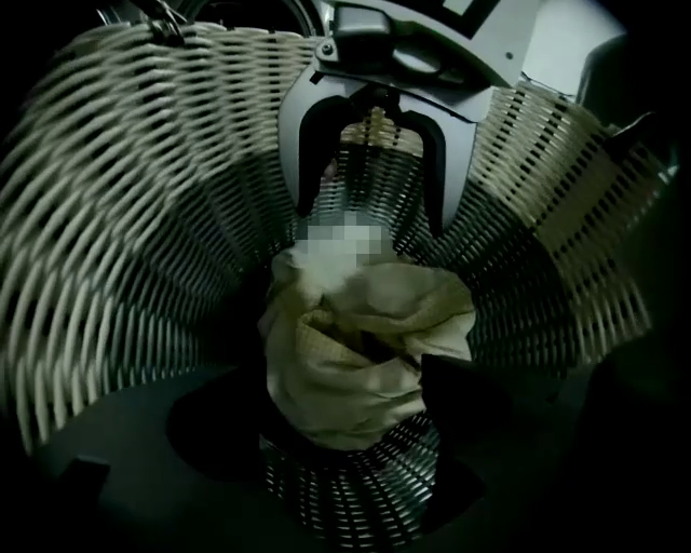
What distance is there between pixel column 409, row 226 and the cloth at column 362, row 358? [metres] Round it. 0.21 m
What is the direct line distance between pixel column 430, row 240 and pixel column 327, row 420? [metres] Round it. 0.30 m
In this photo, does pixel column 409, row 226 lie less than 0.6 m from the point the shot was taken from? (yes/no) yes
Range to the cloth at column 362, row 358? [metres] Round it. 0.18 m
